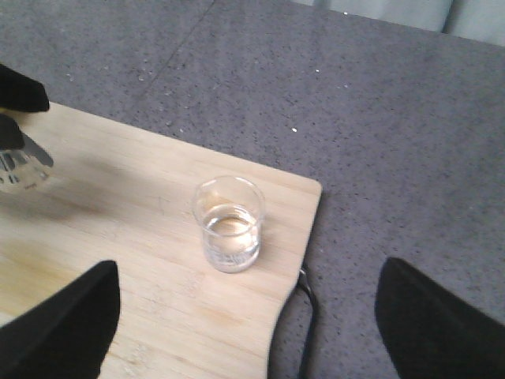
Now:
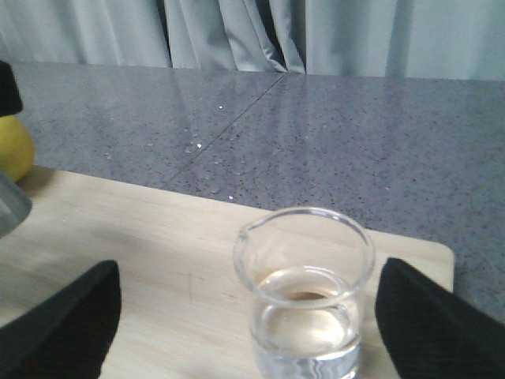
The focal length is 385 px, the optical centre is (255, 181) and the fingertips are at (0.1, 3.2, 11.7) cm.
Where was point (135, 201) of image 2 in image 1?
[108, 135]
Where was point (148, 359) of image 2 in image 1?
[141, 251]
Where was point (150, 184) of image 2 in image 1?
[114, 113]
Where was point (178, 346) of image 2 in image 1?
[158, 243]
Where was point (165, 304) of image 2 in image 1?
[146, 217]
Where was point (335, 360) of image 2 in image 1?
[245, 253]
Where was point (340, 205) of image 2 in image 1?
[260, 143]
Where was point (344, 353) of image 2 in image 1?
[250, 249]
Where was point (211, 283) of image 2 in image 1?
[174, 204]
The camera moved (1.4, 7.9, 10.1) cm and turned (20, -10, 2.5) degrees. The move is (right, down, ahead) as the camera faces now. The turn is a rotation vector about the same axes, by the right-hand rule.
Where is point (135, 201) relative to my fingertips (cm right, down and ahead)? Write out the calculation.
Match in image 1: (108, 135)
Lens distortion: small
Corrected for the turn = (108, 135) rotated by (-20, 10, -2.5) degrees = (180, 275)
Shift in y = 275 - 201 = 74 px
Pixels from centre = 275 - 181 = 94 px
Depth = (focal length · move down - pixels from centre · move ahead) / shift = (385 · 7.9 - 94 · 10.1) / 74 = (3041.5 - 949.4) / 74 = 2092.1 / 74 = 28.3 cm
Right of the camera = (x - centre x) · depth / focal length = (135 - 255) · 28.3 / 385 = -8.8 cm
Down from the camera = (y - centre y) · depth / focal length = (201 - 181) · 28.3 / 385 = 1.5 cm
From the fingertips = (right, down, depth) - fingertips = (-8.8, 1.5, 28.3) - (0.1, 3.2, 11.7) = (-8.9, -1.7, 16.6) cm
Between the fingers? no
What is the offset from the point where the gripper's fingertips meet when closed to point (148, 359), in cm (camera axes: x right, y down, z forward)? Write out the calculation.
Match in image 1: (141, 251)
Lens distortion: small
Corrected for the turn = (141, 251) rotated by (-20, 10, -2.5) degrees = (208, 405)
Shift in x = 208 - 148 = 60 px
Pixels from centre = 208 - 255 = -47 px
Depth = (focal length · move right - pixels from centre · move ahead) / shift = (385 · 1.4 - (-47) · 10.1) / 60 = (539 - (-474.7)) / 60 = 1013.7 / 60 = 16.9 cm
Right of the camera = (x - centre x) · depth / focal length = (148 - 255) · 16.9 / 385 = -4.7 cm
Down from the camera = (y - centre y) · depth / focal length = (359 - 181) · 16.9 / 385 = 7.8 cm
From the fingertips = (right, down, depth) - fingertips = (-4.7, 7.8, 16.9) - (0.1, 3.2, 11.7) = (-4.8, 4.6, 5.2) cm
Between the fingers? no
